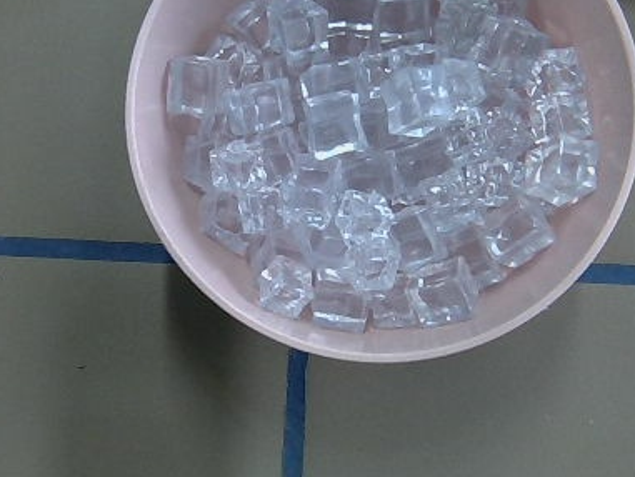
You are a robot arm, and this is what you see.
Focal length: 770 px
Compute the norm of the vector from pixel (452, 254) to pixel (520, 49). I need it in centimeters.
9.3 centimeters
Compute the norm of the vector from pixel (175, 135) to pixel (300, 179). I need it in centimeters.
5.8 centimeters
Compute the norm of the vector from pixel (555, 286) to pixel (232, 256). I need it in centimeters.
13.5 centimeters
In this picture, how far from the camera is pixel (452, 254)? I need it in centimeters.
33.9 centimeters
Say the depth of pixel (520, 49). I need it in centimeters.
34.2 centimeters
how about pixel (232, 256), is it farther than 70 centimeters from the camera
No
